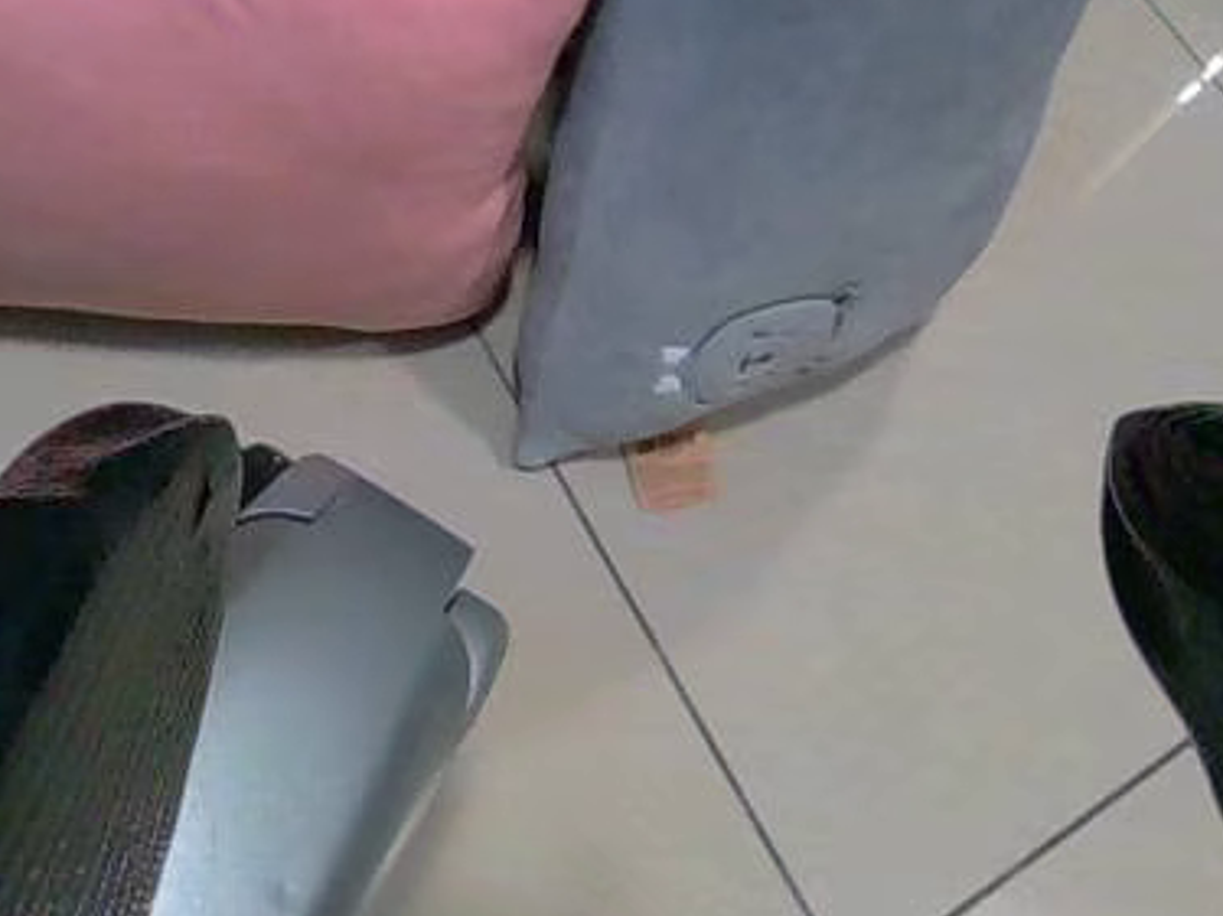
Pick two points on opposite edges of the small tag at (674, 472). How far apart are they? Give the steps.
Actual size ≈ 4.2 cm
Edges: (634, 483), (713, 462)
Size in pixels = sqrt((713 - 634)^2 + (483 - 462)^2) = 82 px
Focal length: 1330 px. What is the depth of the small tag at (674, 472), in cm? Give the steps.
Distance = focal length * actual size / size in pixels = 1330 * 4.2 / 82 = 68.1 cm
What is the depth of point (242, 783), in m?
0.211
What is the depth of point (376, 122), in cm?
48.9
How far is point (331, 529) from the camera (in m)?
0.256
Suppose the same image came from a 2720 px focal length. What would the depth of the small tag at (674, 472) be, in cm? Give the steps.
Distance = focal length * actual size / size in pixels = 2720 * 4.2 / 82 = 139.3 cm
